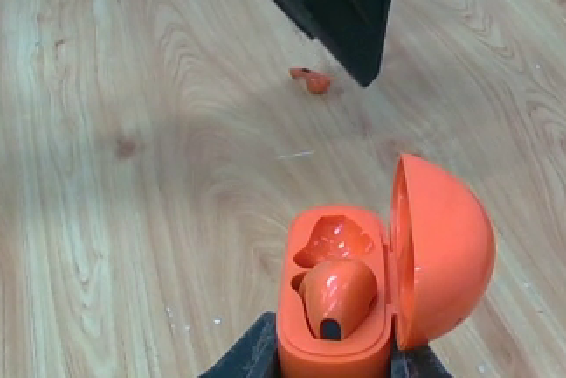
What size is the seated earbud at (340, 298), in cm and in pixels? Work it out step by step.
Real size: about 1.4 cm
Edge pixels: (305, 308), (378, 288)
Size in the image = sqrt((378 - 305)^2 + (308 - 288)^2) = 76 px
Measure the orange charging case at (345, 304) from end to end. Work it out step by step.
Real size: about 4.6 cm
Edge pixels: (282, 371), (462, 183)
Size in the image = sqrt((462 - 282)^2 + (371 - 183)^2) = 260 px
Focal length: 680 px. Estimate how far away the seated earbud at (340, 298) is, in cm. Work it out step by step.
Distance from the camera = focal length * real size / size in the image = 680 * 1.4 / 76 = 12.5 cm
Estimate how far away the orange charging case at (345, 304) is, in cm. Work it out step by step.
Distance from the camera = focal length * real size / size in the image = 680 * 4.6 / 260 = 12.0 cm
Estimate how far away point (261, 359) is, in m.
0.116
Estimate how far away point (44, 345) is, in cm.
32.8
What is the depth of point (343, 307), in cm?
11.6
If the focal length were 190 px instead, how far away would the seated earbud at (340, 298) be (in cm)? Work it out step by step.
Distance from the camera = focal length * real size / size in the image = 190 * 1.4 / 76 = 3.5 cm
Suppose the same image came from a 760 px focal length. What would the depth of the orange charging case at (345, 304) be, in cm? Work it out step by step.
Distance from the camera = focal length * real size / size in the image = 760 * 4.6 / 260 = 13.4 cm
